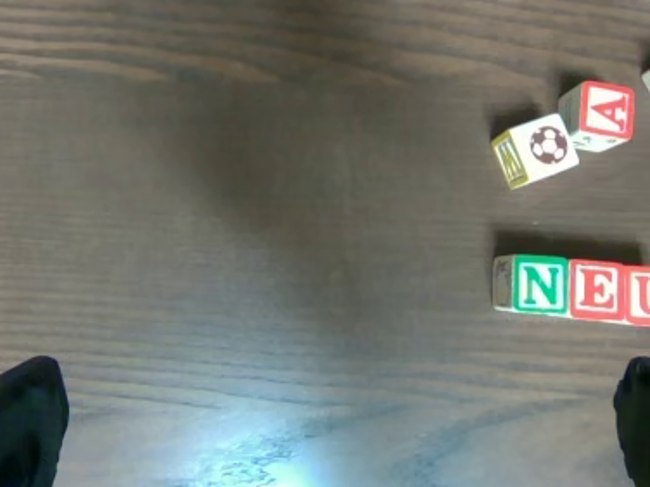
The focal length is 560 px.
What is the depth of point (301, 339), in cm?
30.3
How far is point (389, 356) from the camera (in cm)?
30.5
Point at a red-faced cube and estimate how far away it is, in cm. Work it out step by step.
Position in the image: (599, 104)
Endpoints: (596, 82), (596, 151)
Size in the image = 151 − 82 = 69 px
Real size ≈ 3.8 cm
Distance from the camera = focal length × real size / size in the image = 560 × 3.8 / 69 = 30.8 cm
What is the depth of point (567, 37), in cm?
34.4
